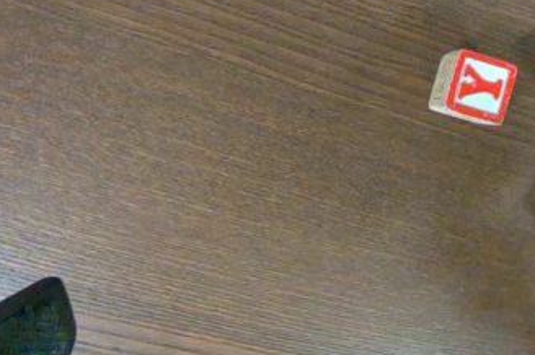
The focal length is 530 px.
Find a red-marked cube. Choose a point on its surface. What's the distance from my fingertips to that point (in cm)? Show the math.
Where the fingertips would meet: at (330, 305), depth ≈ 9.5 cm
Red-marked cube: at (473, 85), depth ≈ 25.2 cm
Ahead = object depth - fingertip depth = 25.2 - 9.5 = 15.7 cm
Right of the fingertips ≈ 6.6 cm
Down from the fingertips ≈ -5.0 cm
Straight-line distance = sqrt(ahead^2 + right^2 + down^2) = sqrt(15.7^2 + 6.6^2 + (-5.0)^2) = 17.7 cm
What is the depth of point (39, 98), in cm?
26.5
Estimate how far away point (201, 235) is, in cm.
27.3
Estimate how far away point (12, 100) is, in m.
0.26
